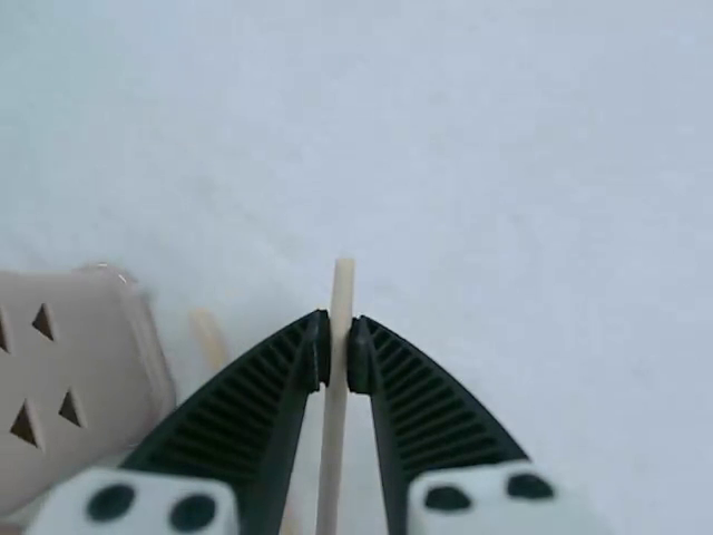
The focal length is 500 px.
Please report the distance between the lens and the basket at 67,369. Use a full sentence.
The camera is separated from the basket at 67,369 by 16.2 centimetres.
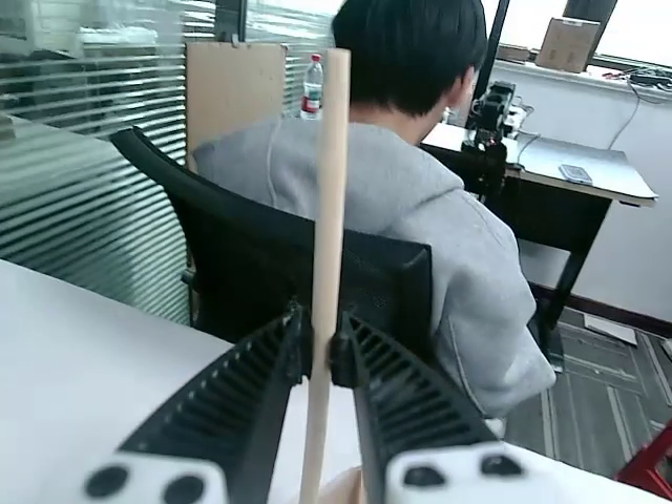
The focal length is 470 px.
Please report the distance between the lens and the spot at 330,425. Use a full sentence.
The camera is separated from the spot at 330,425 by 48.9 centimetres.
